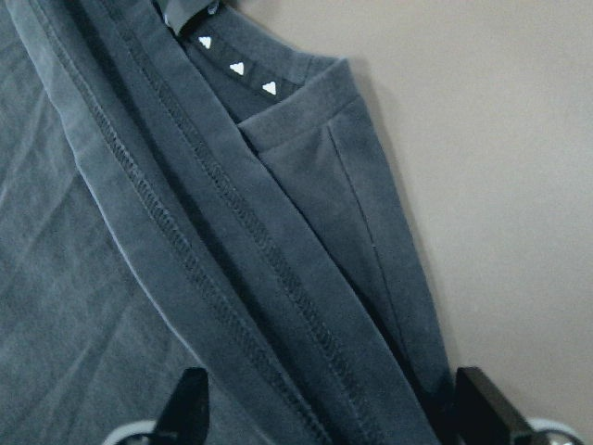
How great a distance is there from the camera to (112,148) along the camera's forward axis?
18.1cm

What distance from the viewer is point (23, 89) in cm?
21.3

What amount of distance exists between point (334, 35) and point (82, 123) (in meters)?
0.117

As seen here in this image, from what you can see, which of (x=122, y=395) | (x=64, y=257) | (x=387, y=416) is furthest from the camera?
(x=64, y=257)

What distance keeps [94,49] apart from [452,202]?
0.579 ft

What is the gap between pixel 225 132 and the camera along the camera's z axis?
17.7 cm

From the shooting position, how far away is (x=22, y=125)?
0.210 meters

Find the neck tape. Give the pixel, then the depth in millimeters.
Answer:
(236, 68), 188 millimeters

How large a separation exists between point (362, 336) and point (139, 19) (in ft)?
0.582

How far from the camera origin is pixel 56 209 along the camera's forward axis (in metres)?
0.196

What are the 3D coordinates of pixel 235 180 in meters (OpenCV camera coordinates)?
(-0.025, -0.016, 0.170)

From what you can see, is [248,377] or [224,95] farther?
[224,95]

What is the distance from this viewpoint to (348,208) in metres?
0.156

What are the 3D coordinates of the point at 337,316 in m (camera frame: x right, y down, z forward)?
(0.014, 0.033, 0.147)

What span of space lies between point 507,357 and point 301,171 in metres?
0.094

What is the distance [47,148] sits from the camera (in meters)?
0.204

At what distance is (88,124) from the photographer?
18.9 centimetres

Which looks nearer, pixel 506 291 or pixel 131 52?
pixel 506 291
